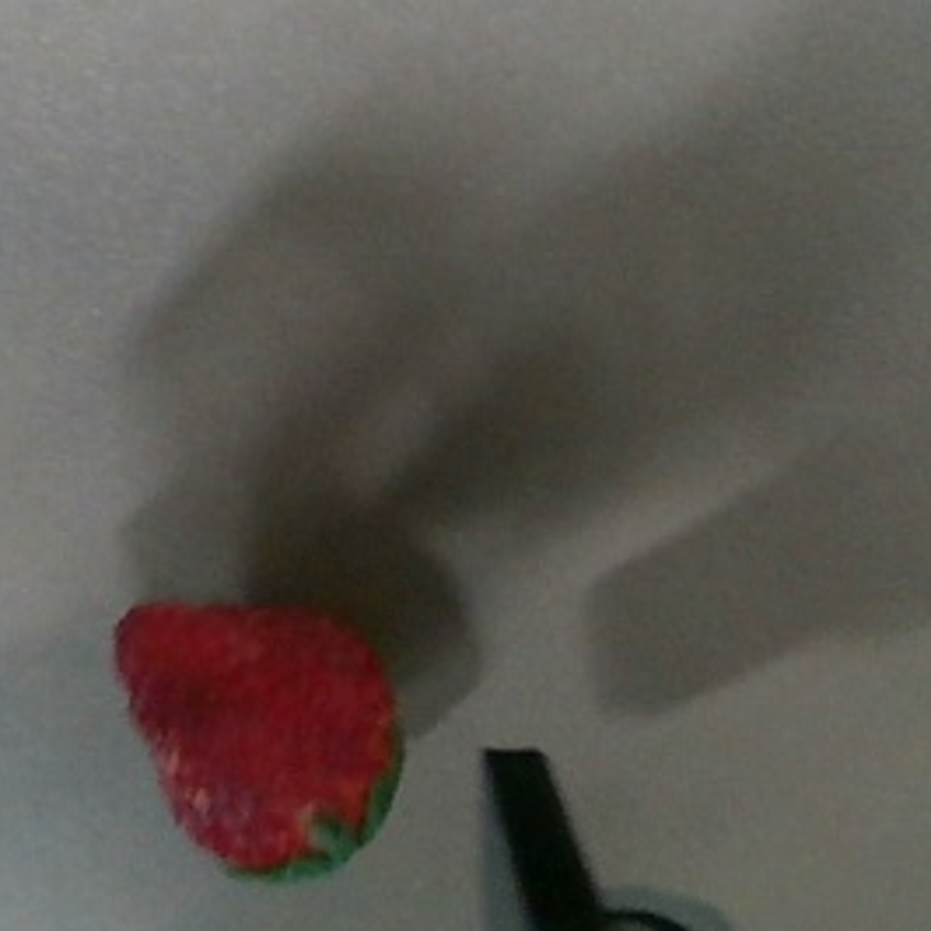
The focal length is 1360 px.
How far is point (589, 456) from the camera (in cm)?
15.6
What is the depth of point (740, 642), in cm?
16.1
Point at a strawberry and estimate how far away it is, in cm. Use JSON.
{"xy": [260, 740], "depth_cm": 14.8}
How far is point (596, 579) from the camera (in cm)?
16.1
